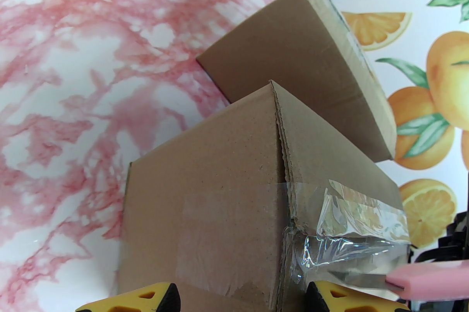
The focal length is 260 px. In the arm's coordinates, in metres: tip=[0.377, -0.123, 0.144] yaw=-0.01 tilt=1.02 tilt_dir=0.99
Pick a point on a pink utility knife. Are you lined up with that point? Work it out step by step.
Pink utility knife: at (436, 279)
Spot straight below the gripper: (136, 267)
Offset right in the image ≈ 0.019 m
Offset up in the image ≈ -0.002 m
Image right, in the arm's axes = (cos(yaw), sin(yaw)) = (cos(-0.01), sin(-0.01)) = (1.000, -0.010)
Image up, in the arm's axes = (-sin(yaw), cos(yaw)) = (0.010, 1.000)
Move = offset right · image right + offset up · image up = 0.019 · (1.000, -0.010) + (-0.002) · (0.010, 1.000) = (0.019, -0.002) m
Target = tip + move = (0.377, -0.123) + (0.019, -0.002) = (0.396, -0.125) m
Length of the move = √(0.019² + (-0.002)²) = 0.019 m
Lined up (within 0.02 m)? 0.019 < 0.02, so yes
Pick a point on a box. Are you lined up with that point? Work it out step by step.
Box: at (217, 218)
Spot straight below the gripper: (136, 267)
Offset right in the image ≈ 0.008 m
Offset up in the image ≈ 0.029 m
Image right, in the arm's axes = (cos(yaw), sin(yaw)) = (cos(-0.01), sin(-0.01)) = (1.000, -0.010)
Image up, in the arm's axes = (-sin(yaw), cos(yaw)) = (0.010, 1.000)
Move = offset right · image right + offset up · image up = 0.008 · (1.000, -0.010) + 0.029 · (0.010, 1.000) = (0.008, 0.029) m
Target = tip + move = (0.377, -0.123) + (0.008, 0.029) = (0.385, -0.094) m
Length of the move = √(0.008² + 0.029²) = 0.030 m
Lined up (within 0.02 m)? 0.030 ≥ 0.02, so no
